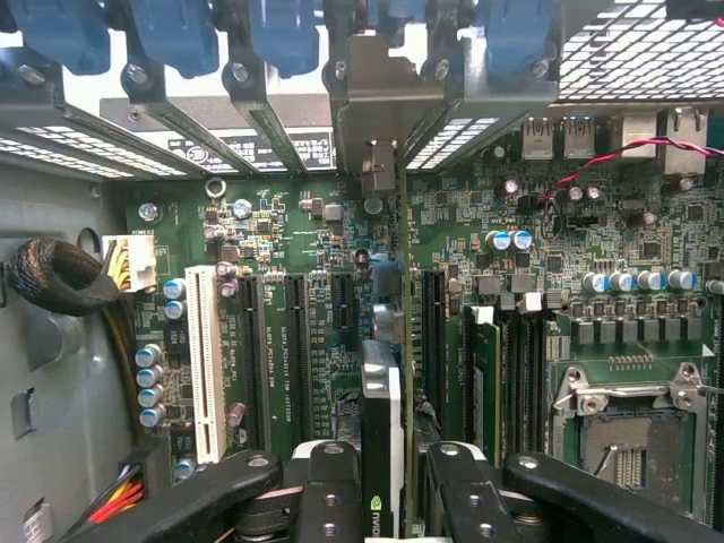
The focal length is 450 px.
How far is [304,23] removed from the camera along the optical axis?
0.078m

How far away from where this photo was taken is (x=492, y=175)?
0.655ft

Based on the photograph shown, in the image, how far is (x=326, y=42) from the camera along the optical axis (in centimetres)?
8.8

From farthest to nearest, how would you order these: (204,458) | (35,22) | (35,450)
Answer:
(204,458) → (35,450) → (35,22)

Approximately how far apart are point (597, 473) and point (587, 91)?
17.3 cm

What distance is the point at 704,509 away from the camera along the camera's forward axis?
217mm

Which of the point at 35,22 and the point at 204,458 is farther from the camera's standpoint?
the point at 204,458

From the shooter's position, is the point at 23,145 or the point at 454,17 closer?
the point at 454,17

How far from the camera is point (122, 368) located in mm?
198

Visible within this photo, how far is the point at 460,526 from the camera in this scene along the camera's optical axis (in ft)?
0.251

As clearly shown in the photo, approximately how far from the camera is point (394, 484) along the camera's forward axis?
13.2 cm

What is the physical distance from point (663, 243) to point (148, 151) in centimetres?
22.0

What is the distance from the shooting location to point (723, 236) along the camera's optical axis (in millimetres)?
207

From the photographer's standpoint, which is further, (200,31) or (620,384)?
(620,384)

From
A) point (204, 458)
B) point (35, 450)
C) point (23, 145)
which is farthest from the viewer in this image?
point (204, 458)

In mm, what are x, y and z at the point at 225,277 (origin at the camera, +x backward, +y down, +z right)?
(-194, 0, -59)

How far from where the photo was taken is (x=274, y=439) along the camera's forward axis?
20.7 centimetres

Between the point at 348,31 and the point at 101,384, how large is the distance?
0.567 ft

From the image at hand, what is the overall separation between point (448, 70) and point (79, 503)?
0.644 feet

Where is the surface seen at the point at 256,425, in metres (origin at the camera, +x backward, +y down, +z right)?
(-0.205, 0.069, -0.048)

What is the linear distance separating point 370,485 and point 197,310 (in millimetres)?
105

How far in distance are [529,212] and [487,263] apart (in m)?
0.030

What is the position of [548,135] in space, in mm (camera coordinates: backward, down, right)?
(-185, -59, 78)
